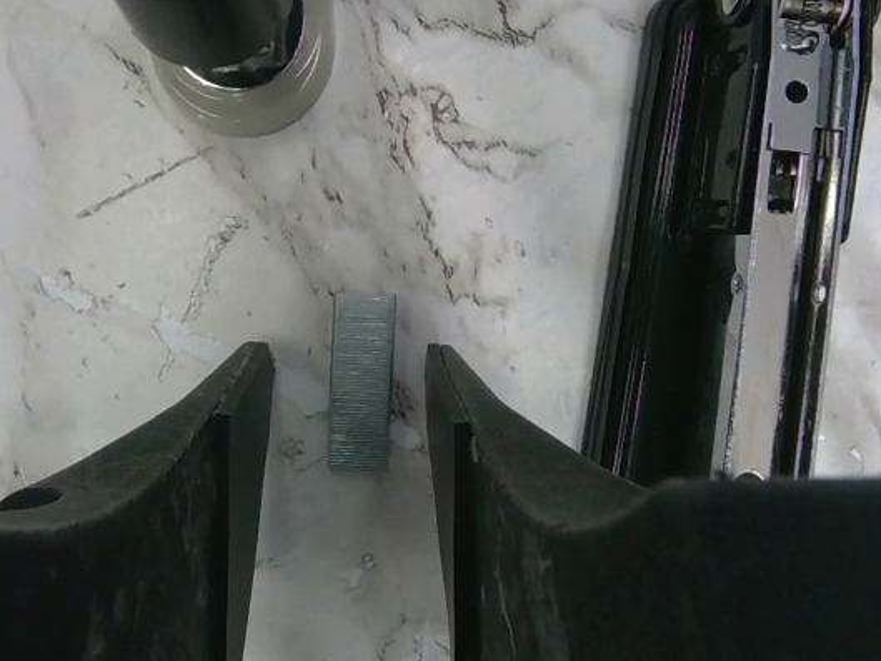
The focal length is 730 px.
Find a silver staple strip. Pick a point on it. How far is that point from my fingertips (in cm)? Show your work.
Where the fingertips would meet: at (351, 361), depth ≈ 14.9 cm
Silver staple strip: at (365, 313), depth ≈ 15.3 cm
Ahead = object depth - fingertip depth = 15.3 - 14.9 = 0.4 cm
Right of the fingertips ≈ 0.3 cm
Down from the fingertips ≈ -0.9 cm
Distance = √(ahead² + right² + down²) = √(0.4² + 0.3² + (-0.9)²) = 1.0 cm
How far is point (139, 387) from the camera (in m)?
0.15
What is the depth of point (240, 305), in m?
0.15
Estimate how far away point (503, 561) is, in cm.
6.2
